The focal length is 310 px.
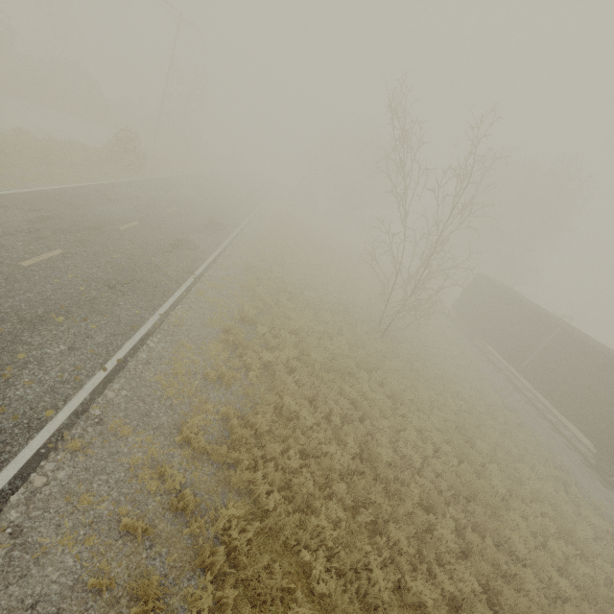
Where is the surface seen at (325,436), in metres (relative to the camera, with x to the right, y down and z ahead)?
(0.53, 3.68, 8.77)

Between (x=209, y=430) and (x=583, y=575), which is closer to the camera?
(x=209, y=430)

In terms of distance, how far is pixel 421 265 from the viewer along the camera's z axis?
16.3m

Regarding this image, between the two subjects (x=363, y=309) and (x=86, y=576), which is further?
(x=363, y=309)

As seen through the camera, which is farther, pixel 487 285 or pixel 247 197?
pixel 247 197

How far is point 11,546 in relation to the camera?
4230mm

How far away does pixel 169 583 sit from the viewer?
4.68m

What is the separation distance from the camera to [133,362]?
7805mm

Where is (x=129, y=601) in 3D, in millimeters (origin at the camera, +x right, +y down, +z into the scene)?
(-2498, 4149, 4332)

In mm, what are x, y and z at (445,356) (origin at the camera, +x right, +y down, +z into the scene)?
(8982, 3201, 19891)

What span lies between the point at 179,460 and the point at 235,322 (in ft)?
19.5

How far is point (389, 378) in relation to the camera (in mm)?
12906

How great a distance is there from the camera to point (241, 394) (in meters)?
8.72

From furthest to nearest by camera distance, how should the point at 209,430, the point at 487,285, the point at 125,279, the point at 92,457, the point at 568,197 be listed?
the point at 568,197, the point at 487,285, the point at 125,279, the point at 209,430, the point at 92,457

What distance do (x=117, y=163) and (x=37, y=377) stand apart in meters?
19.7

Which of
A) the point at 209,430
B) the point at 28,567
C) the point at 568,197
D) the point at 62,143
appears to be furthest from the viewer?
the point at 568,197

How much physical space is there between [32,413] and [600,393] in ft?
70.7

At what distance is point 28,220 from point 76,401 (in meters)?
8.06

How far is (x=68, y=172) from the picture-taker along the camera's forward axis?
16.3 metres

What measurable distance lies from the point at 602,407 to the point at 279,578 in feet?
57.0

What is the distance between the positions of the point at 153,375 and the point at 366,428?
21.8 feet
